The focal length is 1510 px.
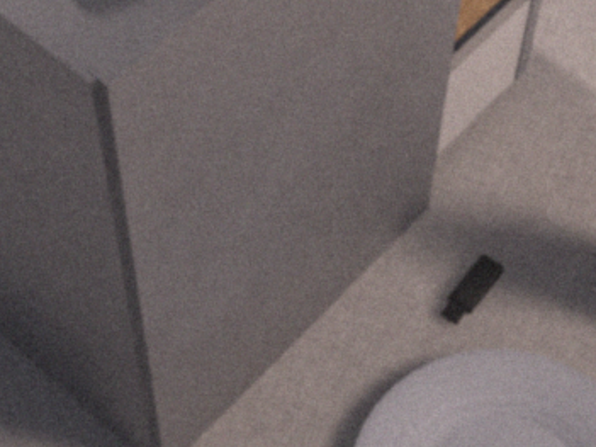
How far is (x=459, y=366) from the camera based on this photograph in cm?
93.1

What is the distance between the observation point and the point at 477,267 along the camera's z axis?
3.188ft

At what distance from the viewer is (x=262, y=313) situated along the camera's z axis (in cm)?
87.4

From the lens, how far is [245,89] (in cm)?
67.7

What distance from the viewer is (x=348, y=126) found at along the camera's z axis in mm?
804

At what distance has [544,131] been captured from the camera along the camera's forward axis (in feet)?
3.41

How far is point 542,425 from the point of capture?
0.92m
